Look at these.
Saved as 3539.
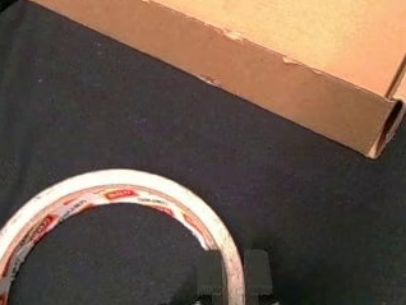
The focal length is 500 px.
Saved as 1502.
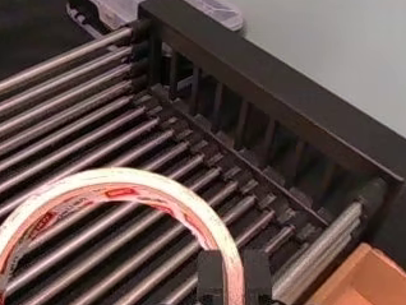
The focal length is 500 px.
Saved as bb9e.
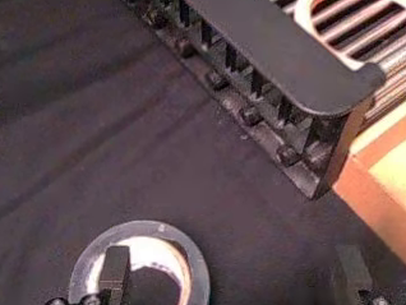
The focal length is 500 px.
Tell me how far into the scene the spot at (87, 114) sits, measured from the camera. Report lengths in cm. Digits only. 29.6
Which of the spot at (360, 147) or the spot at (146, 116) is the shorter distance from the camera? spot at (360, 147)
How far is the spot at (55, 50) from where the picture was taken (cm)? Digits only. 32.3
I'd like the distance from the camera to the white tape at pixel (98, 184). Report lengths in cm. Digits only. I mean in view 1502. 19.2
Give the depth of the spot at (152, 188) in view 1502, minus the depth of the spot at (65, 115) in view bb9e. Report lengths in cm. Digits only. -10.4
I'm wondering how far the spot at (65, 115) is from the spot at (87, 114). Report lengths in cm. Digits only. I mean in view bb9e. 1.3
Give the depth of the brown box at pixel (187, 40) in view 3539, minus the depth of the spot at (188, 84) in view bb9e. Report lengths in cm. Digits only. -9.2
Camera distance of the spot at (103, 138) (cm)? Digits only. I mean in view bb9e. 28.6
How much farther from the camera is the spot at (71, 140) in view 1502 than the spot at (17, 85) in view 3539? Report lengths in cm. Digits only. 13.6
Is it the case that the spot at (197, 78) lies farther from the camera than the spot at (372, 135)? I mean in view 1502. yes
